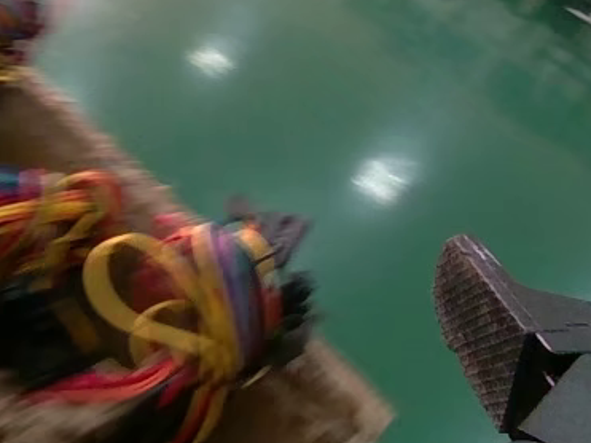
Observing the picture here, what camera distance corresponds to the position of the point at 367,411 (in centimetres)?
28.3

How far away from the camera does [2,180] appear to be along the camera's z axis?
9.52 inches

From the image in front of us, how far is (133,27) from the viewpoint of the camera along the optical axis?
223.0cm

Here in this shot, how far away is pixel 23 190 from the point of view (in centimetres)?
24.4

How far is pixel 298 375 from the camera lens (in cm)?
29.1

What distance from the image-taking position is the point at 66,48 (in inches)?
79.02
